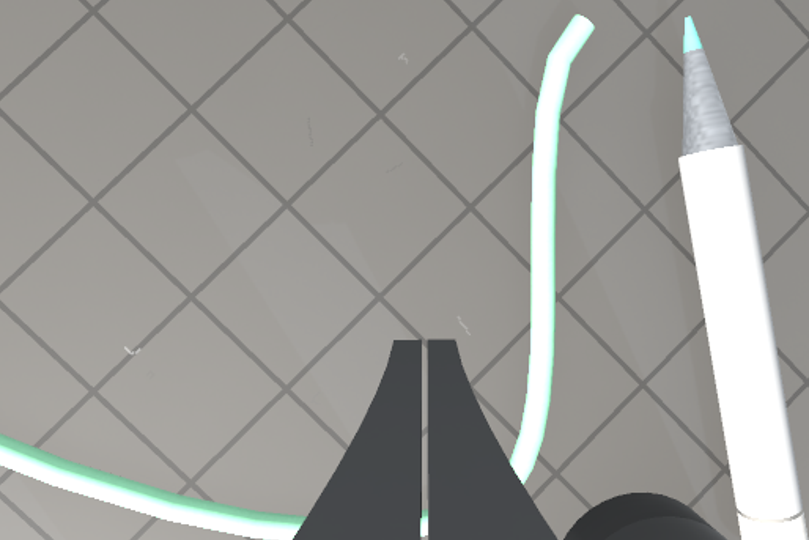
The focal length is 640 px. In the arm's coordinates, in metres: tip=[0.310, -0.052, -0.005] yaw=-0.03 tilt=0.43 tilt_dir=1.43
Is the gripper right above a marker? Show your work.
Marker: at (738, 323)
Spot straight below the gripper: (417, 347)
Gap right in the image ≈ 0.075 m
Gap up in the image ≈ 0.006 m
Image right, in the arm's axes = (cos(yaw), sin(yaw)) = (cos(-0.03), sin(-0.03)) = (1.000, -0.030)
Image up, in the arm's axes = (-sin(yaw), cos(yaw)) = (0.030, 1.000)
Move = gap right · image right + gap up · image up = 0.075 · (1.000, -0.030) + 0.006 · (0.030, 1.000) = (0.075, 0.004) m
Goal = tip + move = (0.310, -0.052) + (0.075, 0.004) = (0.385, -0.048) m
Distance to move = √(0.075² + 0.004²) = 0.075 m
Lined up (within 0.02 m)? 0.075 ≥ 0.02, so no
